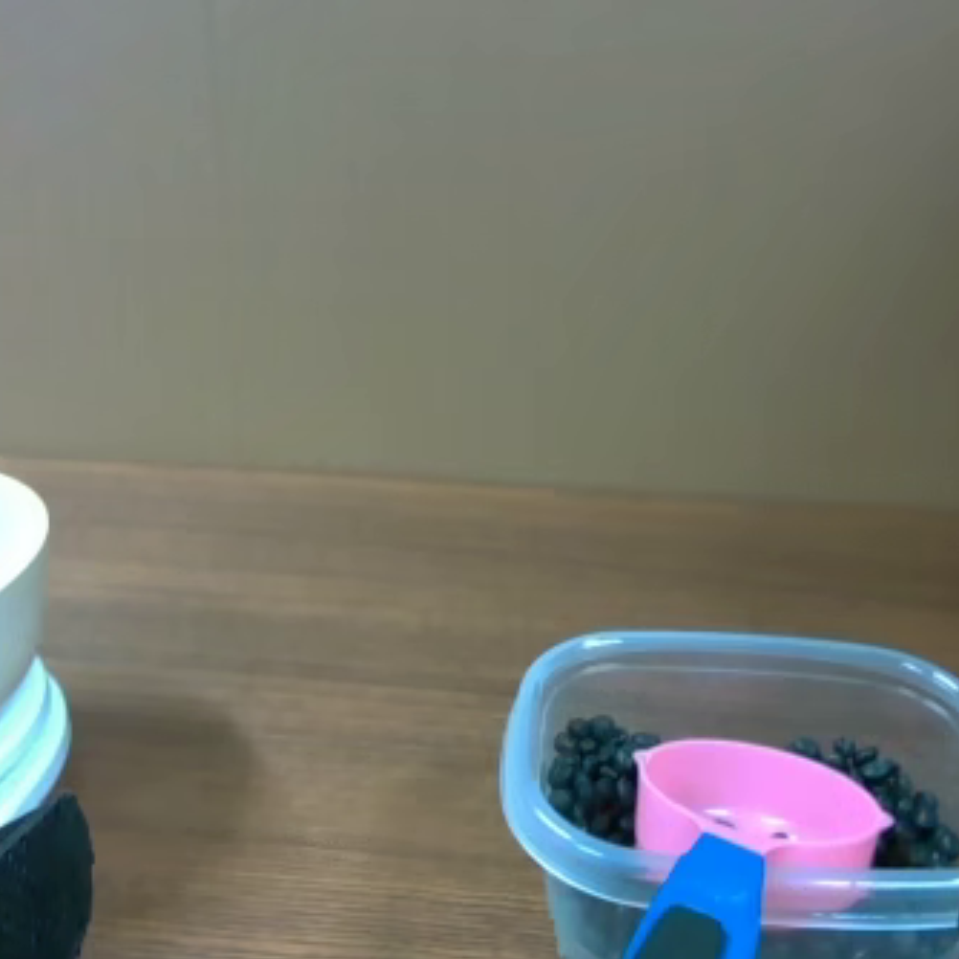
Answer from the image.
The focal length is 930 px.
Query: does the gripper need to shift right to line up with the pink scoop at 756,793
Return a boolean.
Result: true
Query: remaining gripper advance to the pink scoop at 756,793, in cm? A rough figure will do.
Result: 18 cm
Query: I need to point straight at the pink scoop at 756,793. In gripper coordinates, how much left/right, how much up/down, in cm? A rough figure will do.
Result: right by 7 cm / down by 15 cm
